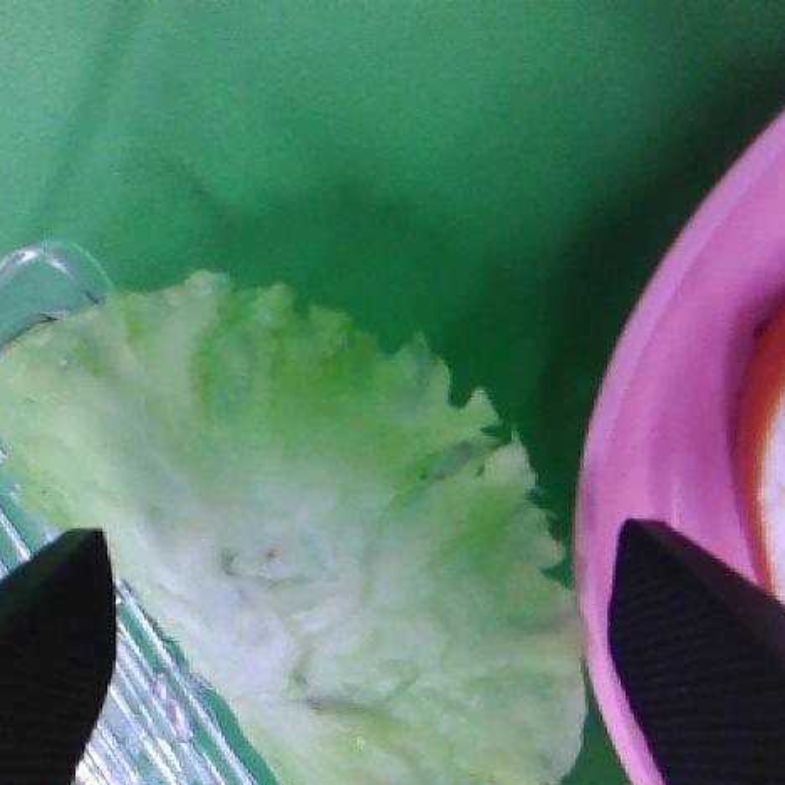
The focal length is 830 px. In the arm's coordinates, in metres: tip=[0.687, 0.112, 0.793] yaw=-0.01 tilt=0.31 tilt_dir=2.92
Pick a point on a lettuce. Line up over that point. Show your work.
Lettuce: pixel (314, 552)
Going straight down, the gripper lands at: (375, 553)
Error right in the picture ~ -0.010 m
Error up in the picture ~ -0.001 m
Picture right, in the arm's axes = (cos(yaw), sin(yaw)) = (cos(-0.01), sin(-0.01)) = (1.000, -0.010)
Picture up, in the arm's axes = (-sin(yaw), cos(yaw)) = (0.010, 1.000)
Move = error right * picture right + error up * picture up = -0.010 * (1.000, -0.010) + (-0.001) * (0.010, 1.000) = (-0.010, -0.001) m
Target = tip + move = (0.687, 0.112) + (-0.010, -0.001) = (0.677, 0.111) m
Distance to move = sqrt((-0.010)**2 + (-0.001)**2) = 0.010 m
Already lined up (within 0.02 m)? 0.010 < 0.02, so yes
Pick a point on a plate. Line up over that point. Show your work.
Plate: pixel (671, 420)
Going straight down, the gripper lands at: (375, 553)
Error right in the picture ~ 0.043 m
Error up in the picture ~ 0.017 m
Picture right, in the arm's axes = (cos(yaw), sin(yaw)) = (cos(-0.01), sin(-0.01)) = (1.000, -0.010)
Picture up, in the arm's axes = (-sin(yaw), cos(yaw)) = (0.010, 1.000)
Move = error right * picture right + error up * picture up = 0.043 * (1.000, -0.010) + 0.017 * (0.010, 1.000) = (0.043, 0.017) m
Target = tip + move = (0.687, 0.112) + (0.043, 0.017) = (0.730, 0.129) m
Distance to move = sqrt(0.043**2 + 0.017**2) = 0.046 m
Already lined up (within 0.02 m)? 0.046 >= 0.02, so no
